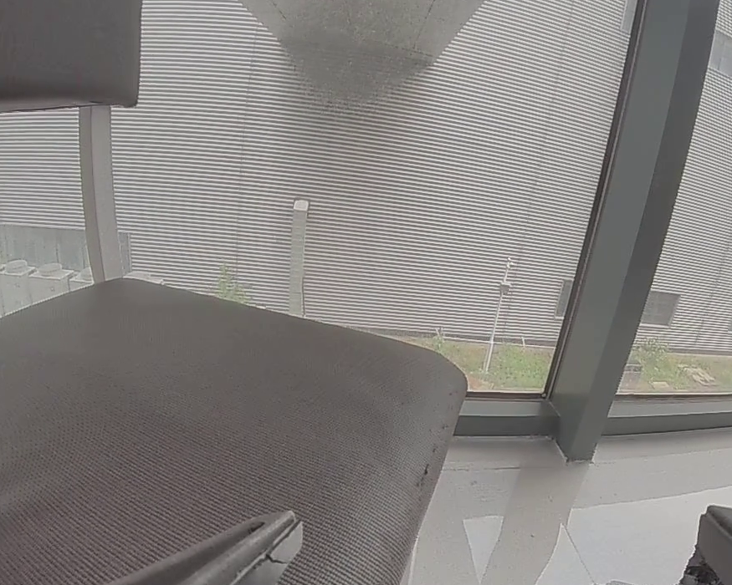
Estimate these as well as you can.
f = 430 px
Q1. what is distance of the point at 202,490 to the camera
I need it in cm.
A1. 19.4 centimetres

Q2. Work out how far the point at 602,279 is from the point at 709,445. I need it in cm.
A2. 62.3 centimetres

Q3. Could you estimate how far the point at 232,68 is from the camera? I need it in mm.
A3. 718 millimetres

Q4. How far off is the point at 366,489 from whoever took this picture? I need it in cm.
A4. 19.9 centimetres

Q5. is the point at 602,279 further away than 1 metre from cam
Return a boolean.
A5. false

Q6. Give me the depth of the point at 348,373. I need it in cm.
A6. 30.0 centimetres

